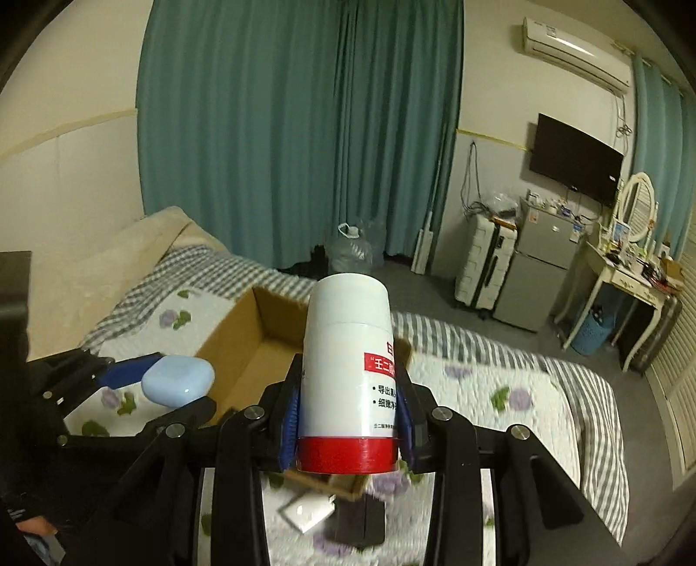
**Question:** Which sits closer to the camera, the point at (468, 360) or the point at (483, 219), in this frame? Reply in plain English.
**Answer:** The point at (468, 360) is closest.

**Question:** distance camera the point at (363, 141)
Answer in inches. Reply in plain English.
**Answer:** Looks like 75.3 in.

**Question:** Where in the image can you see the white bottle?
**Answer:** (348, 370)

